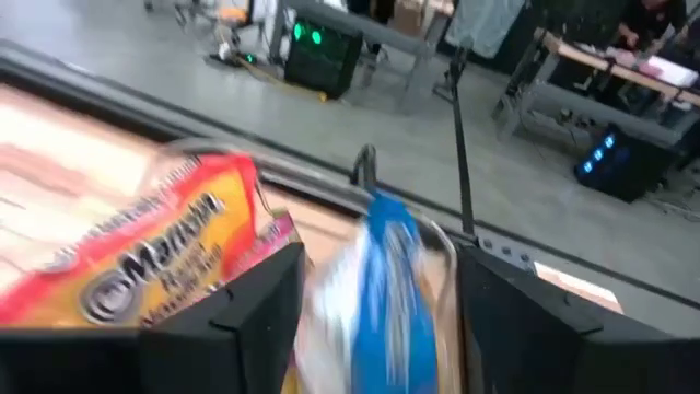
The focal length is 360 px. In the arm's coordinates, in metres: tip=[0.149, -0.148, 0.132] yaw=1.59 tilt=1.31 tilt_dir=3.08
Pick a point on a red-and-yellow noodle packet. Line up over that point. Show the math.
Red-and-yellow noodle packet: pixel (143, 263)
Where the gripper would land: below the picture
Offset right in the picture ≈ -0.086 m
Offset up in the picture ≈ 0.027 m
Picture right, in the arm's axes = (cos(yaw), sin(yaw)) = (cos(1.59), sin(1.59)) = (-0.019, 1.000)
Picture up, in the arm's axes = (-sin(yaw), cos(yaw)) = (-1.000, -0.019)
Move = offset right × picture right + offset up × picture up = -0.086 × (-0.019, 1.000) + 0.027 × (-1.000, -0.019) = (-0.025, -0.087) m
Target = tip + move = (0.149, -0.148) + (-0.025, -0.087) = (0.124, -0.235) m
Distance to move = √((-0.025)² + (-0.087)²) = 0.091 m
Lined up before the move (within 0.02 m)? 0.091 ≥ 0.02, so no
